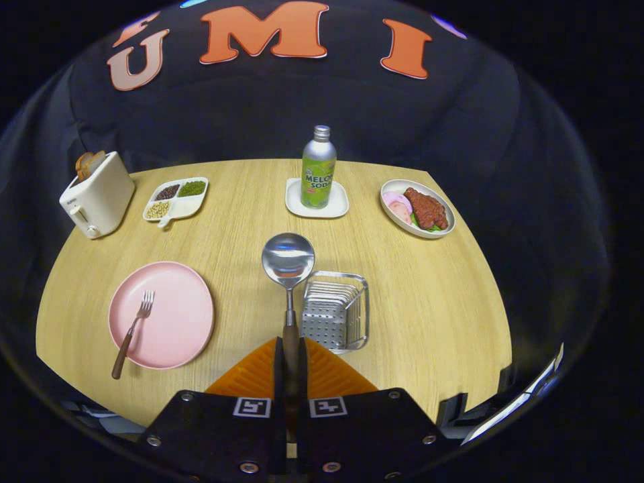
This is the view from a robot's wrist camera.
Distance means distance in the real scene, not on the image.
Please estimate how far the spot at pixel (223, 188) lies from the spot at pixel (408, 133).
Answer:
Roughly 59.7 cm.
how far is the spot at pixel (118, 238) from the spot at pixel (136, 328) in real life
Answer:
Somewhere around 27.7 cm.
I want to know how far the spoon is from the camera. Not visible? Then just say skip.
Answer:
About 17.8 cm.
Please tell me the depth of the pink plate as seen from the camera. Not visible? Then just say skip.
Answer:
Estimated at 26.2 cm.
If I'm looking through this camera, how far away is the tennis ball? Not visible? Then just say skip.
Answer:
skip
